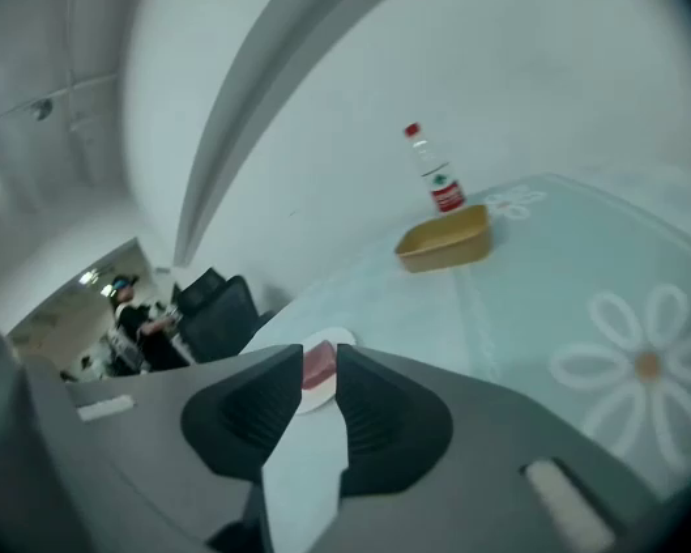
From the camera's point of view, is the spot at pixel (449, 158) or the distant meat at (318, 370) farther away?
spot at pixel (449, 158)
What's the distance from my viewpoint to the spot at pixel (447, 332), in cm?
22.0
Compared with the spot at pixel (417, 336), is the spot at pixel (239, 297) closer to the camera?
Nope.
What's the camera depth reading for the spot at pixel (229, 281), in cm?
103.9
